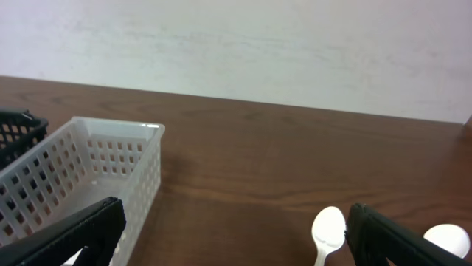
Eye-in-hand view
Going by the picture from the wrist, should the gripper shift up or shift down to point at the spoon at [328, 228]?
down
How much does the wrist need to advance for the fingertips to be even with the white basket at [94, 162] (centimeters)?
approximately 21.1 centimetres
Looking down the gripper's axis, how far ahead of the tips is the spoon at [328, 228] (centimeters)?
approximately 13.8 centimetres
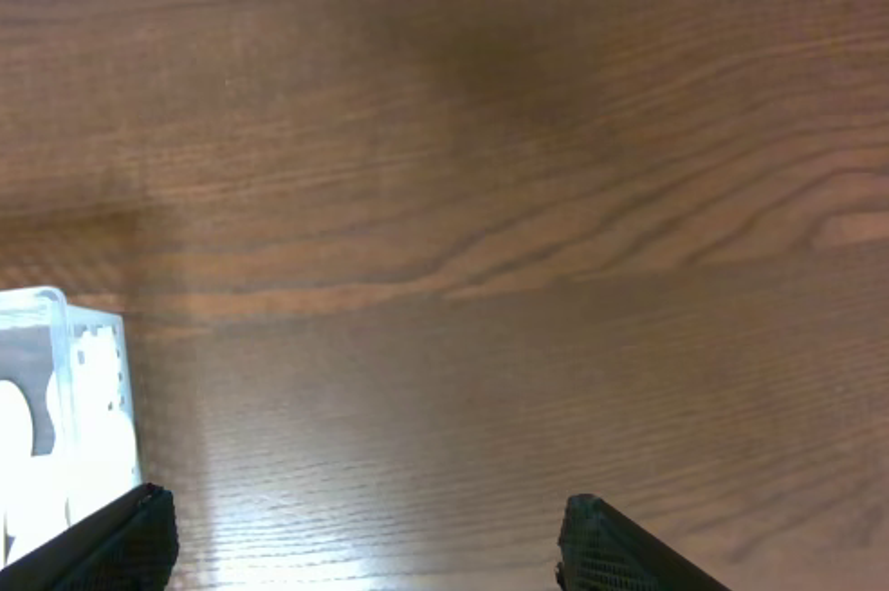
How much does the wrist need to advance for the fingertips to be even with the spoon at [2, 420] (centimeters)?
approximately 21.7 centimetres
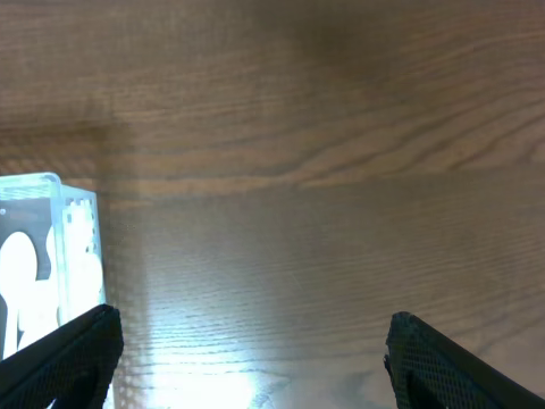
How much does the wrist need to advance for the fingertips to be even with the spoon at [17, 265] (centimeters)?
approximately 21.4 centimetres
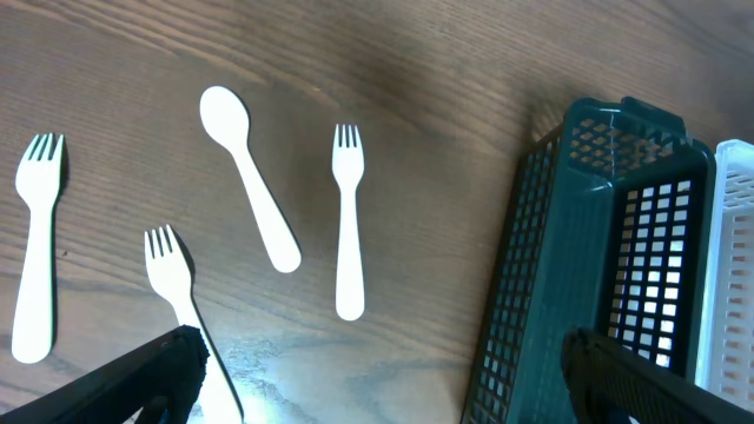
How much does the wrist need to advance for the fingertips to be even with the green basket at [603, 252] (centimeters)?
approximately 22.8 centimetres
